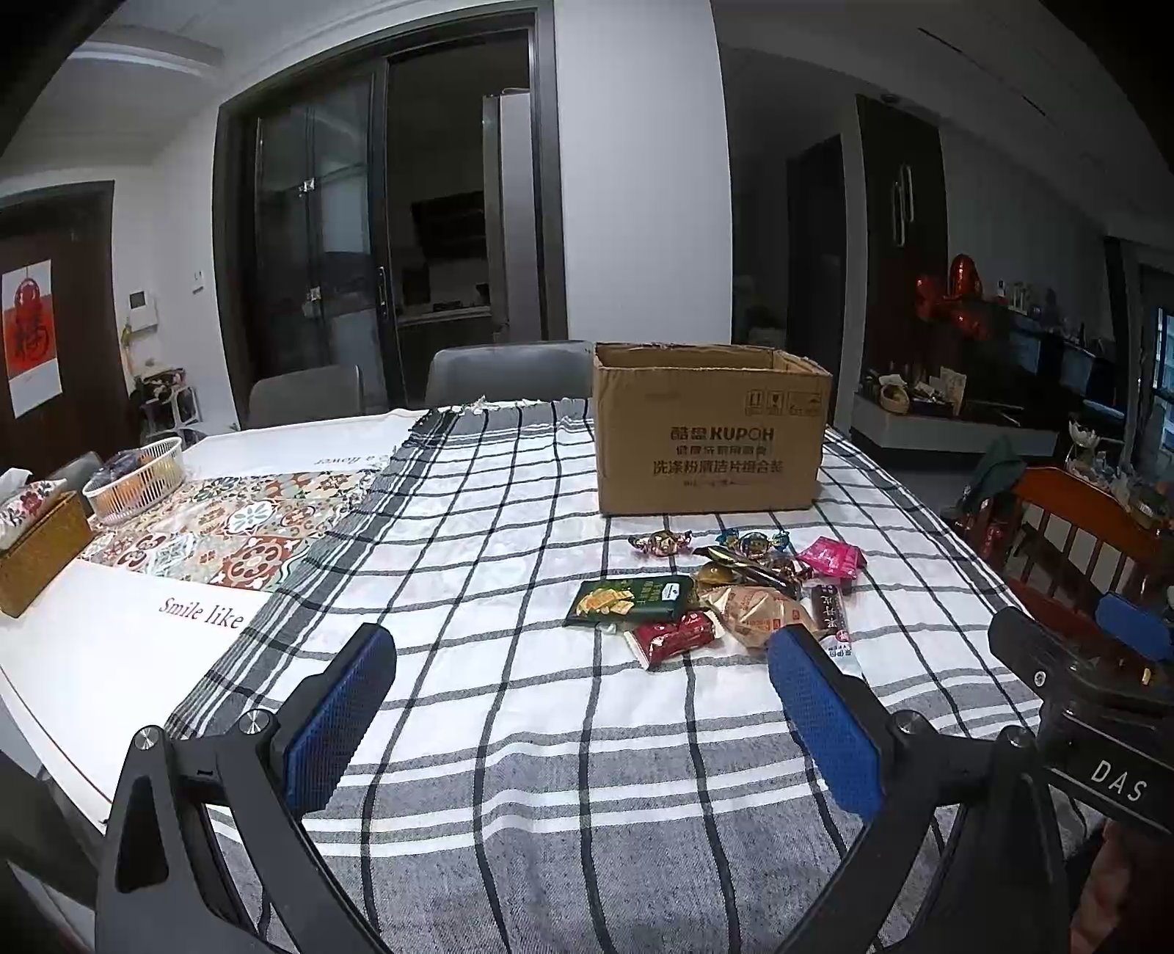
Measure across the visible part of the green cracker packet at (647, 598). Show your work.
Physical size ≈ 8.6 cm
Edges: (573, 602), (689, 597)
Apparent size = sqrt((689 - 573)^2 + (602 - 597)^2) = 116 px
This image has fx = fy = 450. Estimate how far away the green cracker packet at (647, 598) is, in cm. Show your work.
Depth = focal length * physical size / apparent size = 450 * 8.6 / 116 = 33.4 cm
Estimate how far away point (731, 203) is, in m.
1.29
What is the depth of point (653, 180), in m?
1.26
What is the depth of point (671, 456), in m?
0.42
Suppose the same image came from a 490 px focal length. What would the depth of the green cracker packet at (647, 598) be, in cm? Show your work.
Depth = focal length * physical size / apparent size = 490 * 8.6 / 116 = 36.3 cm
